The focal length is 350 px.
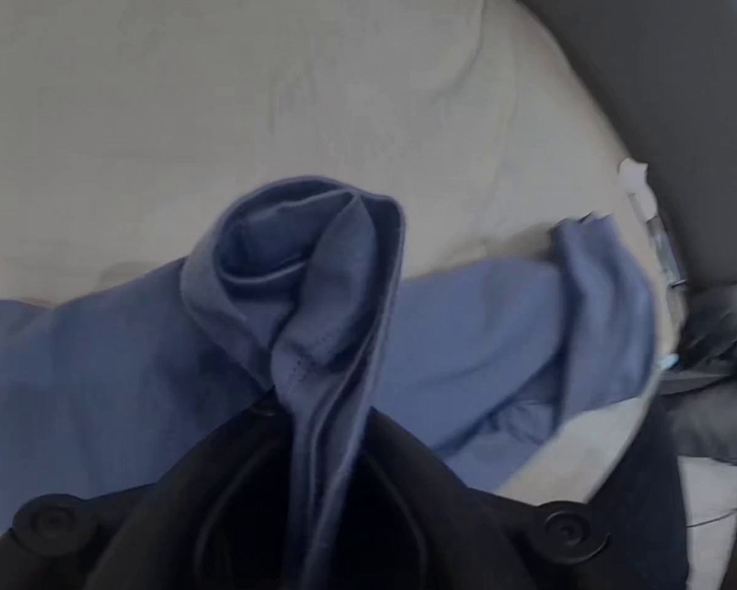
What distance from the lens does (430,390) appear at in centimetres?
17.7

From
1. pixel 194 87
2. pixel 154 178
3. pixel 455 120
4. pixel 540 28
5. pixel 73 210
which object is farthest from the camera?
pixel 540 28

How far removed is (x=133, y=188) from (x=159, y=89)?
0.244ft

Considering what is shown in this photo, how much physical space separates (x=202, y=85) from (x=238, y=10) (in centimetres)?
10.6

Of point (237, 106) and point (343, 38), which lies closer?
point (237, 106)

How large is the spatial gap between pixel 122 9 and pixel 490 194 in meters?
0.337

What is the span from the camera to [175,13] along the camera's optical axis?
17.7 centimetres

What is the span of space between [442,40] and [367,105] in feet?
0.731

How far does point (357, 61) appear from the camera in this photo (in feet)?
0.836

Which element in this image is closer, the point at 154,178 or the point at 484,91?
the point at 154,178

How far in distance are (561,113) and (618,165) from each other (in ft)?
0.728

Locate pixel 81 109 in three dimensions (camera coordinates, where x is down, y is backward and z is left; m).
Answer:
(-0.099, -0.131, 0.159)

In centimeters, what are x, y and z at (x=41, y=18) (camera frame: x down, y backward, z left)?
(-19.2, -11.6, 23.2)

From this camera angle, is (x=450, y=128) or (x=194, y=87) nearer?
(x=194, y=87)

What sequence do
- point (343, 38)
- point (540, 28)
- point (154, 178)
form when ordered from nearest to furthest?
point (154, 178)
point (343, 38)
point (540, 28)

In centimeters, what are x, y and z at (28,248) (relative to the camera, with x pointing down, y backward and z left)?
(-1.4, -10.7, 15.2)

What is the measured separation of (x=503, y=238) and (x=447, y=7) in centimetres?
42.2

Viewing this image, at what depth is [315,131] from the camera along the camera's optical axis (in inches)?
8.20

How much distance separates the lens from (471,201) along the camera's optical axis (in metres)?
0.265

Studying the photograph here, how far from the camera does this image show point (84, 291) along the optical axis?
11.9 cm

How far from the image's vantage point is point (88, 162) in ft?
0.425

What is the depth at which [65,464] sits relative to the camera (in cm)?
9.8

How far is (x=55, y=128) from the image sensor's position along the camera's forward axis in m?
0.121
